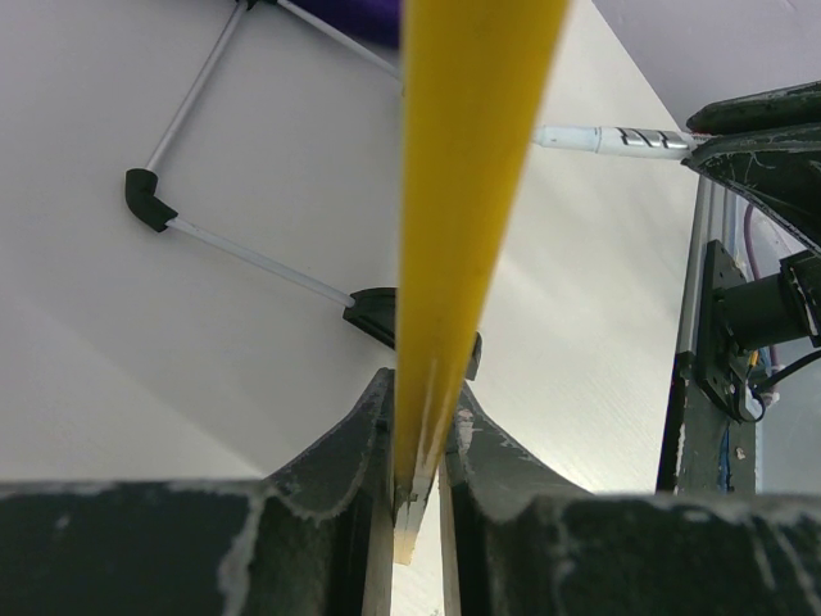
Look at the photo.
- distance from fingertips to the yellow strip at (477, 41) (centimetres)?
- 11.8 centimetres
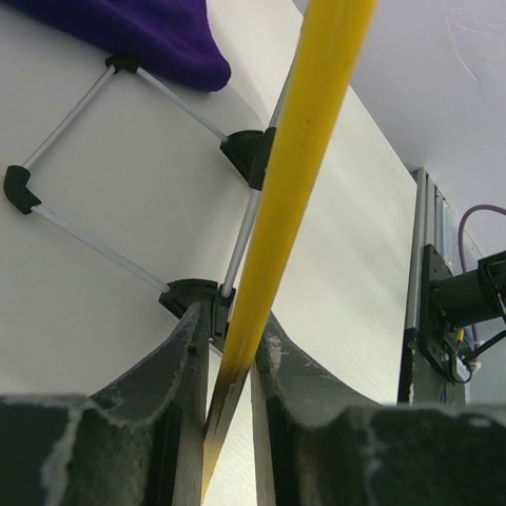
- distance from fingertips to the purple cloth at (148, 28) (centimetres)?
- 26.2 centimetres
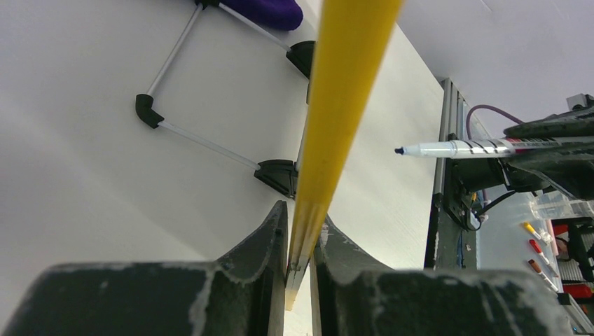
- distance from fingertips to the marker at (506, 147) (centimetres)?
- 11.9 centimetres
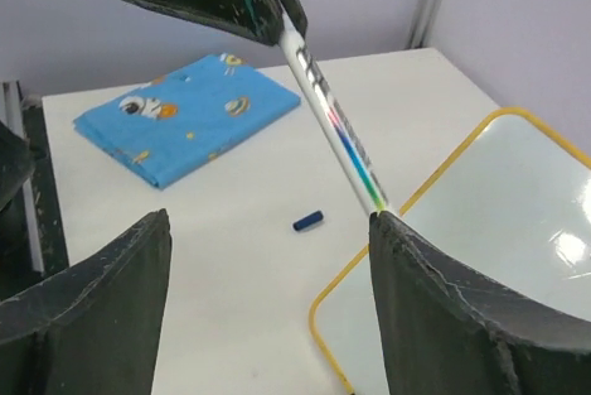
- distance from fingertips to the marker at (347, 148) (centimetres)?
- 6.4 centimetres
